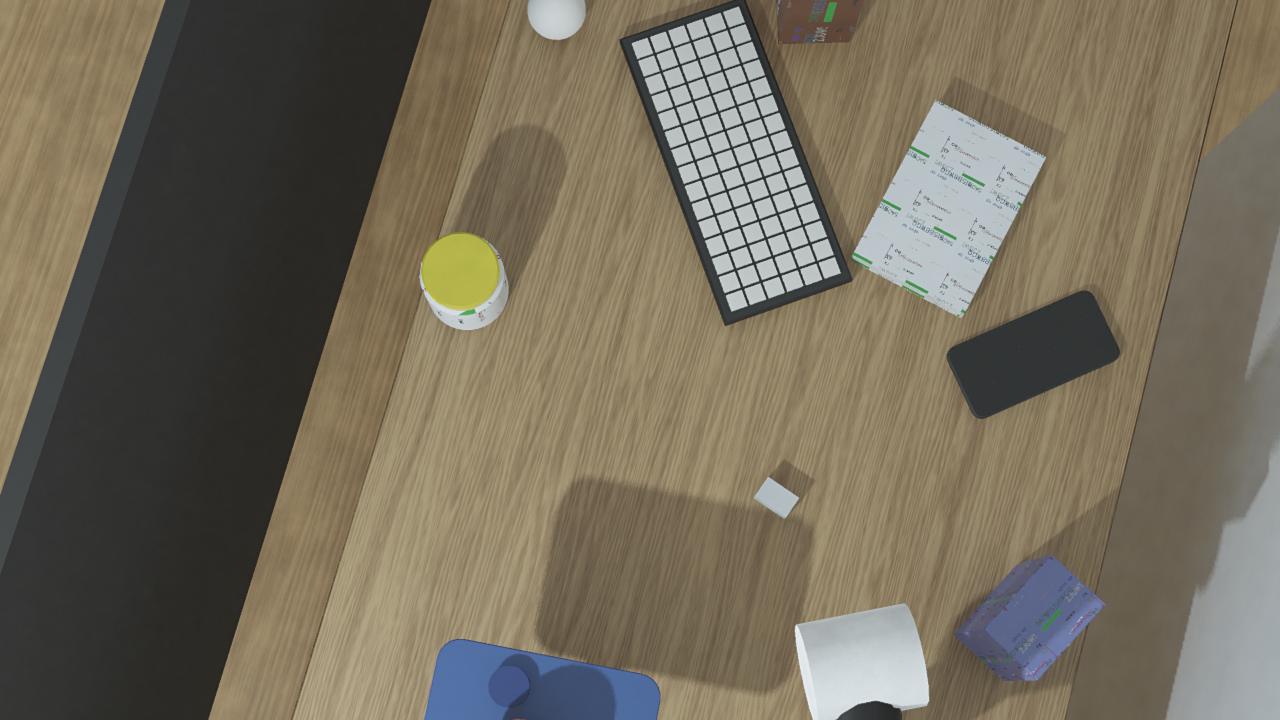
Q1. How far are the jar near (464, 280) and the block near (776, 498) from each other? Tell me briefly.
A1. The distance of the jar near (464, 280) from the block near (776, 498) is about 1.2 ft.

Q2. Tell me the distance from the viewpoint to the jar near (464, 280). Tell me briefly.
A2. In camera coordinates, the jar near (464, 280) has a depth of 5.9 ft.

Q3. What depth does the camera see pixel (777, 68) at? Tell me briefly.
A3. Pixel (777, 68) lies at roughly 6.4 ft from the camera.

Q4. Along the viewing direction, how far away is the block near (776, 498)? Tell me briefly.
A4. The distance from the camera to the block near (776, 498) is 6.1 ft.

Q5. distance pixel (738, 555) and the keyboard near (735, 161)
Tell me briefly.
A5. From pixel (738, 555) to the keyboard near (735, 161) it is 1.2 ft.

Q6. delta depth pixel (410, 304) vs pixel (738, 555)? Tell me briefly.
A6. Subtracting the depth of pixel (738, 555) from that of pixel (410, 304) gives 2.3 ft.

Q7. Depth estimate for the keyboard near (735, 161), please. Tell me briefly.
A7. The range from the camera to the keyboard near (735, 161) is 6.3 ft.

